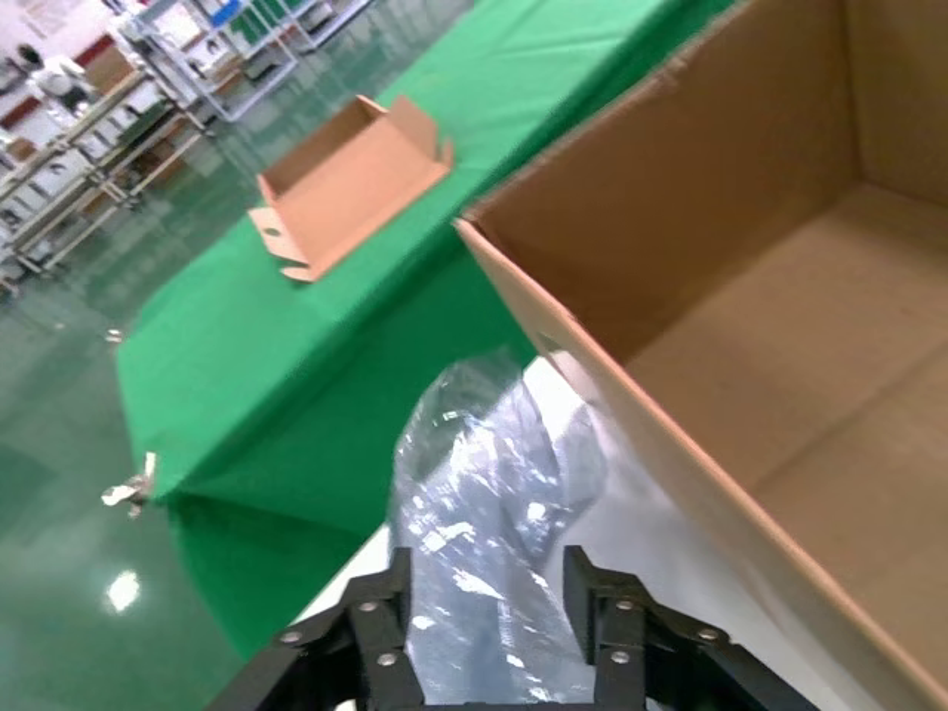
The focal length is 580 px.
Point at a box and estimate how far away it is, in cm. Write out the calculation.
Pixel: (371, 159)
Endpoints: (265, 245), (428, 115)
Apparent size = √((428 − 265)² + (245 − 115)²) = 208 px
Actual size ≈ 29.8 cm
Depth = focal length × actual size / apparent size = 580 × 29.8 / 208 = 83.1 cm
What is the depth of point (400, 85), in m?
1.140
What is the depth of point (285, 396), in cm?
66.3
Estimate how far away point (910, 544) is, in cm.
24.8
